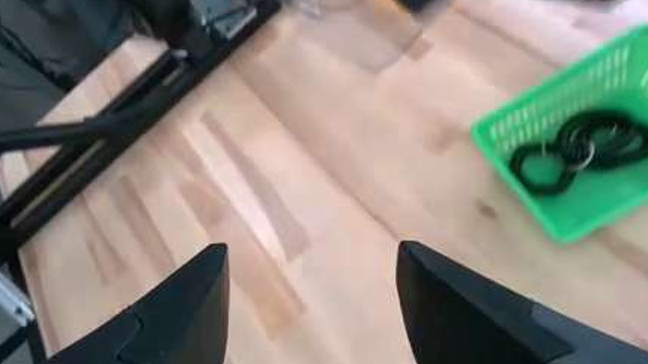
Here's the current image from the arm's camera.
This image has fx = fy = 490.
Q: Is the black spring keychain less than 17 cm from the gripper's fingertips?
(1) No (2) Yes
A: (1) No
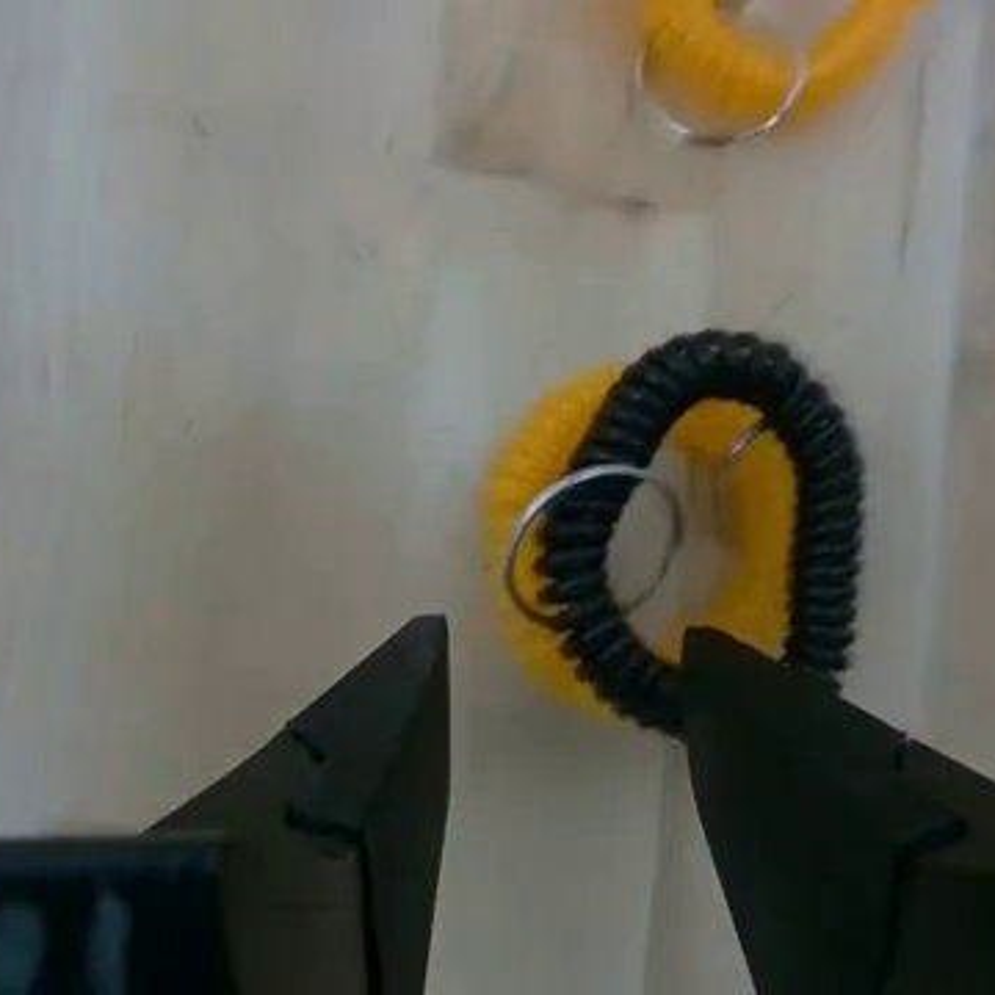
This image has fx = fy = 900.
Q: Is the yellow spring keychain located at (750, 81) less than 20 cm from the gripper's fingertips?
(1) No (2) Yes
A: (2) Yes
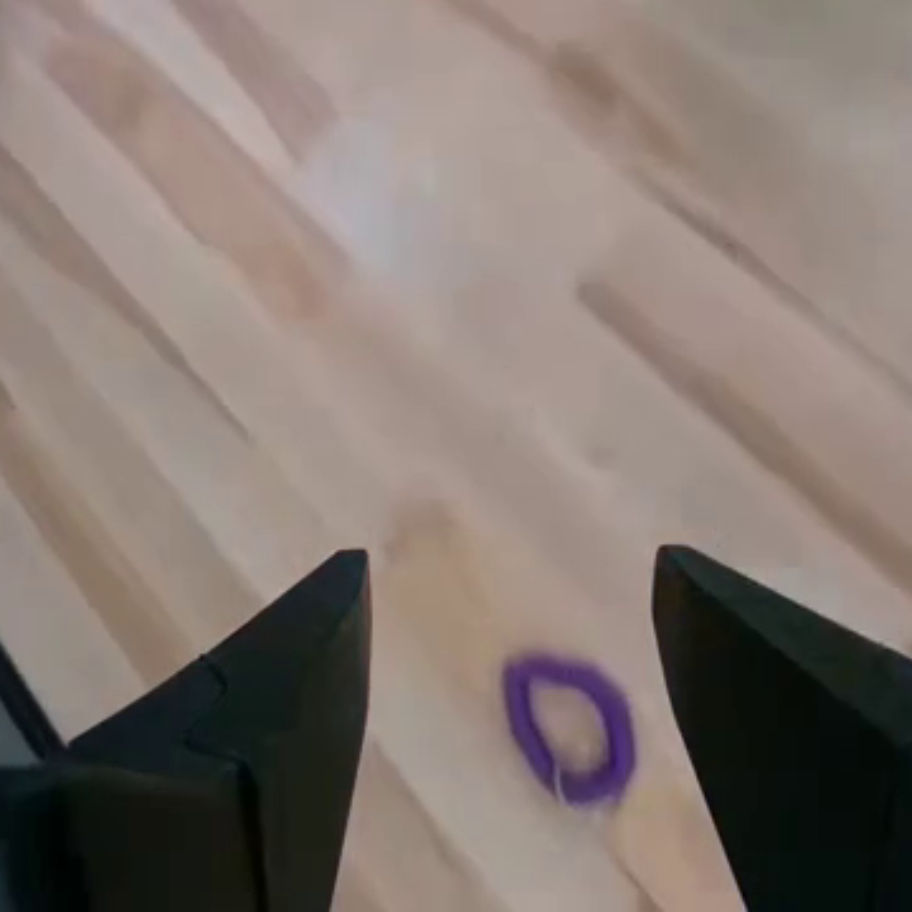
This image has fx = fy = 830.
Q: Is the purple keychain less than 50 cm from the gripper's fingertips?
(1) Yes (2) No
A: (1) Yes
